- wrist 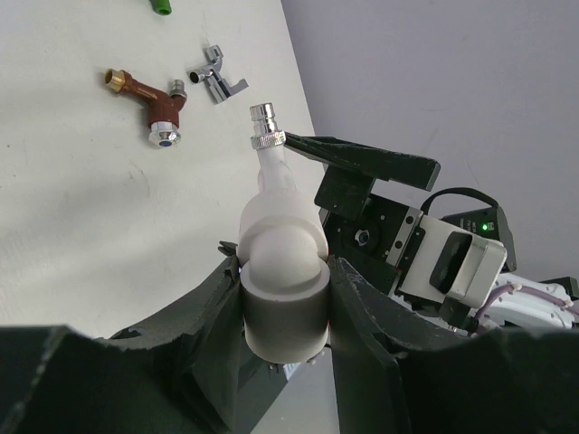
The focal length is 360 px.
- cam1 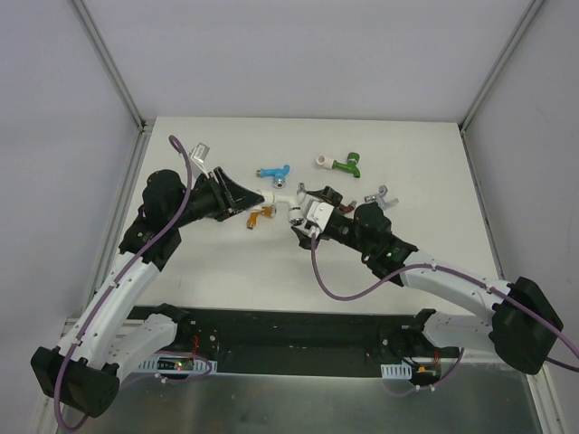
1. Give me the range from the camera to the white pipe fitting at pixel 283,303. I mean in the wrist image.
11.9cm
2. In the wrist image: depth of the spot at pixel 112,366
4.1cm
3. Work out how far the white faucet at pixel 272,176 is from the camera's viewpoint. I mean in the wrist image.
14.7cm
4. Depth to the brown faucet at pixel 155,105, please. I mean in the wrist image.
42.6cm
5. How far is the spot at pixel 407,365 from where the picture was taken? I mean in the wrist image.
4.8cm
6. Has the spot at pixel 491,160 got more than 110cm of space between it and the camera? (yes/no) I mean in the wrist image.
no
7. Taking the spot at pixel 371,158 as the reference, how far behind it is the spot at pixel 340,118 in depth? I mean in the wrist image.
57.7cm
